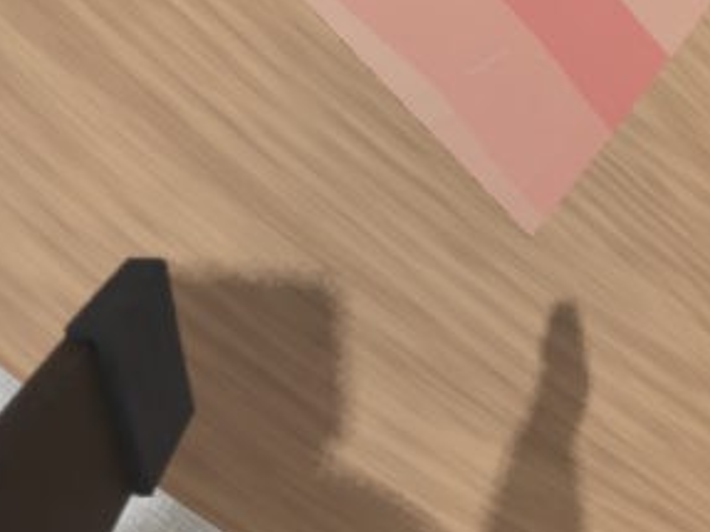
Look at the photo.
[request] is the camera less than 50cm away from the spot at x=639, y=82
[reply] Yes.
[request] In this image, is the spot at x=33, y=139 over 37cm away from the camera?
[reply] No.
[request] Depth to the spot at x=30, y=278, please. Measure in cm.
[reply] Roughly 15.3cm.
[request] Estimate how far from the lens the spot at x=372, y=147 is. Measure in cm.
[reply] Roughly 17.9cm.
